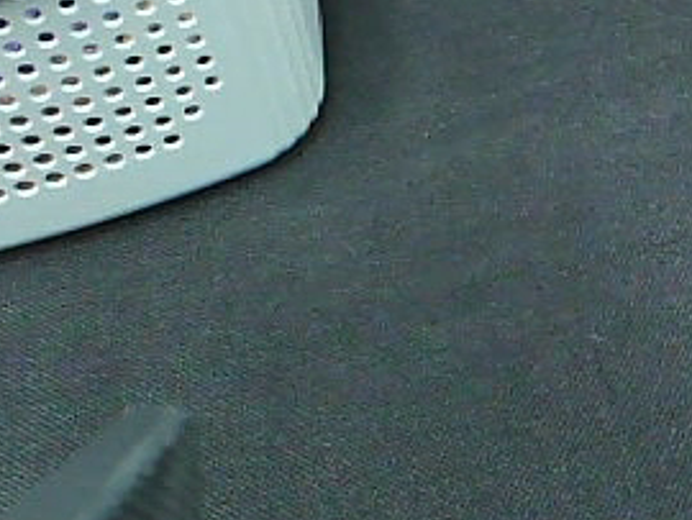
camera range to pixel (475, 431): 0.400 metres
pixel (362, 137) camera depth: 0.481 metres
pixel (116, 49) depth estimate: 0.400 metres
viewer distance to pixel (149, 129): 0.431 metres
